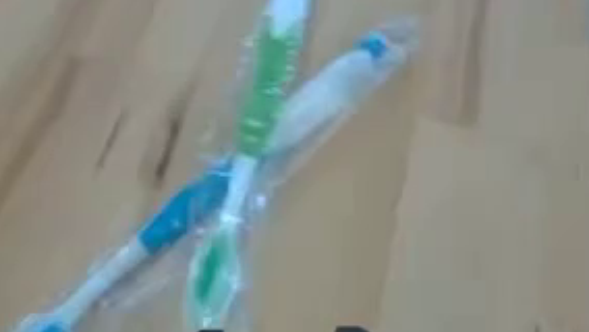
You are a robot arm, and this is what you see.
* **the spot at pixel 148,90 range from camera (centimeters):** 24.8
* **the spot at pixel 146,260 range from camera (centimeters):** 20.1
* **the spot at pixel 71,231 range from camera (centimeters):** 20.9
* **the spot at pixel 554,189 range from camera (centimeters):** 22.7
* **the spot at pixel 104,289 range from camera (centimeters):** 19.4
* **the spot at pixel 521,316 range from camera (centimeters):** 19.9
